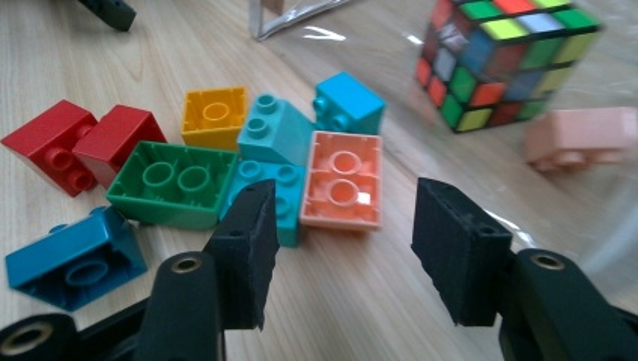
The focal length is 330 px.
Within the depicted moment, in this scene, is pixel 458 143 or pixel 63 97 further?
pixel 63 97

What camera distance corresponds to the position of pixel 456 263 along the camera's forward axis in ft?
0.241

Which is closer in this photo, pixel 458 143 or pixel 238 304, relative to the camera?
pixel 238 304

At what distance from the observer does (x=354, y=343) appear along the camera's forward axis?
0.124m

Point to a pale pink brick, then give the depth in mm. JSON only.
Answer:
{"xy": [578, 136], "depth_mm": 145}

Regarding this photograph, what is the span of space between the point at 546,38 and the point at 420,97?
7.2 cm

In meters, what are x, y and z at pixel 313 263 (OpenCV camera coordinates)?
(-0.002, 0.036, 0.142)

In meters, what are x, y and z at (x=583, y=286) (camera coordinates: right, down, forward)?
(0.046, 0.018, 0.056)

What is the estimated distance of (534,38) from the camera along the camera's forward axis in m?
0.144

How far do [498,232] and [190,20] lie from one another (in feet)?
0.897

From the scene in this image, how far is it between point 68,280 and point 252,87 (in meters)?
0.141

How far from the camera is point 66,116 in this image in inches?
5.86

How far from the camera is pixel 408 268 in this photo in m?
0.141

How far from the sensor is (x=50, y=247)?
113 mm

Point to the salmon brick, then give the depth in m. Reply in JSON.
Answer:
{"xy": [342, 181], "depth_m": 0.132}

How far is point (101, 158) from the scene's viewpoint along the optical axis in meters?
0.136

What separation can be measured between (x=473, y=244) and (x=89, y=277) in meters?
0.135

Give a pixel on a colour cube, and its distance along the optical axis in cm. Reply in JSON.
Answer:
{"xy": [504, 60], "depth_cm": 14.9}

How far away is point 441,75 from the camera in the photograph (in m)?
0.185

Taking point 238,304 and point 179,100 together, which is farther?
point 179,100
